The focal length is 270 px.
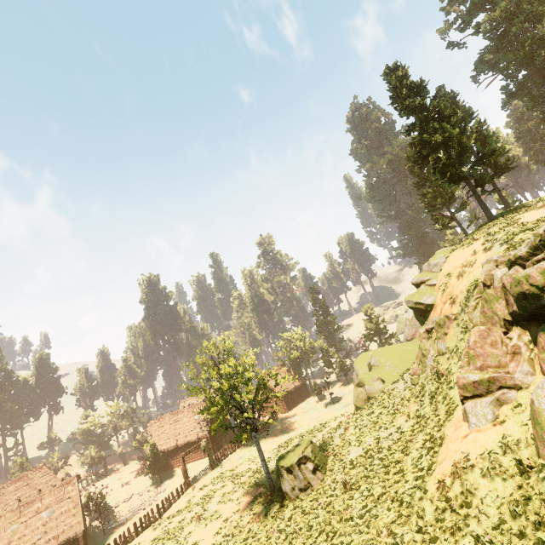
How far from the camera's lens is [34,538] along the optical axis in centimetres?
2702

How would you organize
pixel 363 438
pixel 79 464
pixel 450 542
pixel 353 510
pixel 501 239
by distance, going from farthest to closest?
pixel 79 464, pixel 363 438, pixel 501 239, pixel 353 510, pixel 450 542

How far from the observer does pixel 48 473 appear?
47188 mm

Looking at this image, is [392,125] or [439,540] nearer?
[439,540]

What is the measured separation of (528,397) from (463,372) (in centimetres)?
281

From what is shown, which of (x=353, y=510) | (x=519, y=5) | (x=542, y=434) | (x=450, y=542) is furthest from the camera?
(x=519, y=5)

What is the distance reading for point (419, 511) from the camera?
1054 cm

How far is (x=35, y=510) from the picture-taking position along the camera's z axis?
29047 millimetres

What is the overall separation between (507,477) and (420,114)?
2397 cm

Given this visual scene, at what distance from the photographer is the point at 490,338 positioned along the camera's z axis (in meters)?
12.7

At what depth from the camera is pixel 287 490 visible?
18.0 metres

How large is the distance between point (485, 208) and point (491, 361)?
47.3ft

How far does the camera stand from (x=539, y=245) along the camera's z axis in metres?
10.9

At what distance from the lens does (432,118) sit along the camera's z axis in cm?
2209

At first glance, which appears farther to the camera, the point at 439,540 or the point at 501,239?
the point at 501,239

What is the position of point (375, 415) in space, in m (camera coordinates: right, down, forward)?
(8.07, 11.22, 21.44)

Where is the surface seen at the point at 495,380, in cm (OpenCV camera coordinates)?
(929, 449, 1137)

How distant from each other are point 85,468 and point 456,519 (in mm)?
93417

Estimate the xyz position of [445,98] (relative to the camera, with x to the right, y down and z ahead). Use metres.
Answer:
(19.16, -19.25, 30.12)

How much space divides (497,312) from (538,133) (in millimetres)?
69723

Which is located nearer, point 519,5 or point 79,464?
point 519,5

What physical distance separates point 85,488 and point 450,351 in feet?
222

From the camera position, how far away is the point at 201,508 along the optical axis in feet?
82.2
